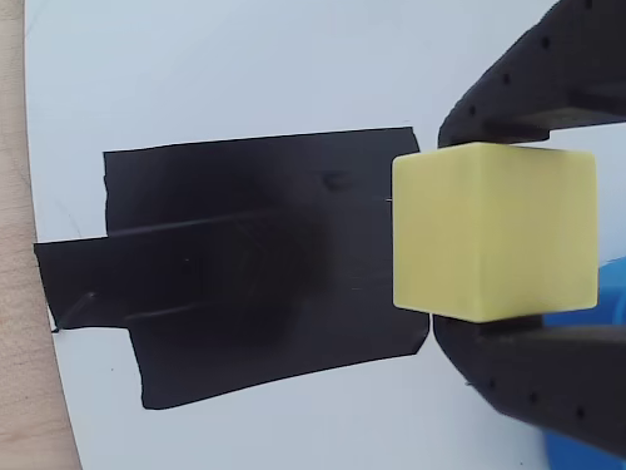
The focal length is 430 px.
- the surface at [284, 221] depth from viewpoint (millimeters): 202
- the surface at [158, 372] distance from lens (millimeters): 182
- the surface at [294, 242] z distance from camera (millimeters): 202
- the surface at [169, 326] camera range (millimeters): 185
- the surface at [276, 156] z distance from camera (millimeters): 203
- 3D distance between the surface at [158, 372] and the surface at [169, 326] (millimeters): 21
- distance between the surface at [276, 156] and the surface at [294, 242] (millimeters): 41
